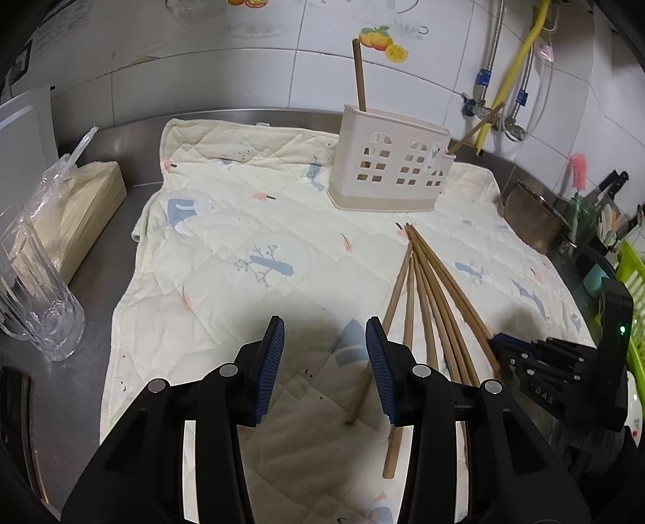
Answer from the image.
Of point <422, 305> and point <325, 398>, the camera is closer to point <325, 398>.
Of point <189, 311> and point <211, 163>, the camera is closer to point <189, 311>.
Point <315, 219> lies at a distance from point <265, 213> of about 7 cm.
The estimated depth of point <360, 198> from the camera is 34 cm.
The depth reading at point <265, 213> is 31 cm.
